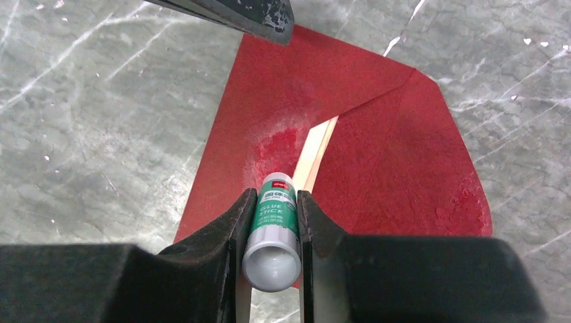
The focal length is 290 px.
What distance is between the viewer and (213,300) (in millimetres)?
62

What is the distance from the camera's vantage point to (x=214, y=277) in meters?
0.06

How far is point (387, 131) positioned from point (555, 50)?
0.12 metres

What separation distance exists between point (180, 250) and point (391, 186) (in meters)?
0.15

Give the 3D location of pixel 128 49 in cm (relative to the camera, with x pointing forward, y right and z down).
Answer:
(19.0, -10.7, -7.3)

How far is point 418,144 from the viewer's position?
188mm

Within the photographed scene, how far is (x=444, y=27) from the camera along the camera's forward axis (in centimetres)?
18.4

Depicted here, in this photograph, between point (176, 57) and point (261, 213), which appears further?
point (176, 57)

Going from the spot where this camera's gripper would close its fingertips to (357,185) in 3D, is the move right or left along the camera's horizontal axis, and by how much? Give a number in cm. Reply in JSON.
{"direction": "right", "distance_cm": 5.0}

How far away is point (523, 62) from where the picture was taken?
18.5cm

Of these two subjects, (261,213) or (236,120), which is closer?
(261,213)

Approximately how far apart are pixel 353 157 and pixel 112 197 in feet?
0.55

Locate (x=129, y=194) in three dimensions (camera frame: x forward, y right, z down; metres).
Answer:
(0.201, -0.111, 0.024)

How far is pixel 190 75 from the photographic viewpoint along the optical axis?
191 millimetres

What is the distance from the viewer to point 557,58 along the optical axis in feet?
0.60

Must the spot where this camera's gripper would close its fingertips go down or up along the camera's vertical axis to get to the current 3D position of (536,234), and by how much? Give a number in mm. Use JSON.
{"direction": "down", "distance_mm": 32}

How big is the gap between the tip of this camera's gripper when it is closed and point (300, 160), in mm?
48

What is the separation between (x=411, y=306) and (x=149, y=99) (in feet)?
0.67

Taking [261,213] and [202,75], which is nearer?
[261,213]

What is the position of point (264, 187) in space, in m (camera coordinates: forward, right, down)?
(0.148, -0.013, 0.014)

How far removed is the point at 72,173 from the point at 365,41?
8.55 inches

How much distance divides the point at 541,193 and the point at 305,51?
0.600ft

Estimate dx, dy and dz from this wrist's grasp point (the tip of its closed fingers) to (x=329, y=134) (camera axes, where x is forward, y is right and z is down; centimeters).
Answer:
(4.2, 3.1, -3.5)

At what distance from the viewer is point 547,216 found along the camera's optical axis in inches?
7.66

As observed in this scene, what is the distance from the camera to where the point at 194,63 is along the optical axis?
0.19 metres
